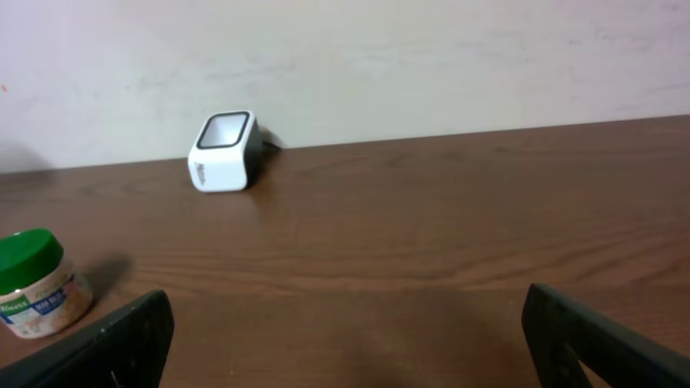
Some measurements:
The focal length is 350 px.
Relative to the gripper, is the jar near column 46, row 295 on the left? Yes.
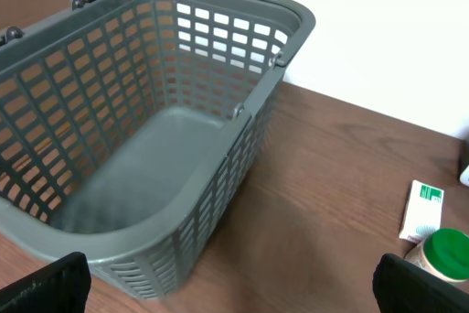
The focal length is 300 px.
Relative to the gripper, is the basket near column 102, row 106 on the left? Yes.
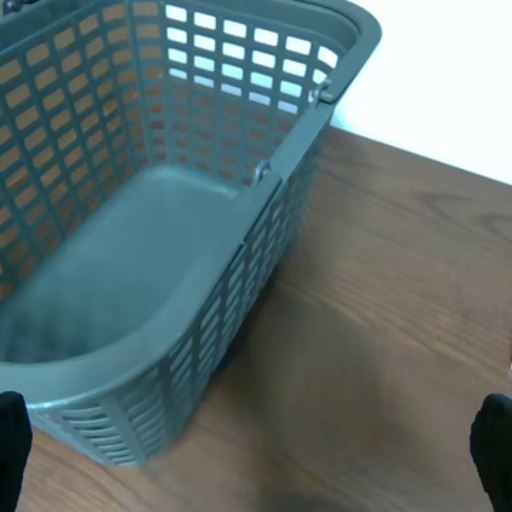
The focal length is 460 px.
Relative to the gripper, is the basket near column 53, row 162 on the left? Yes.
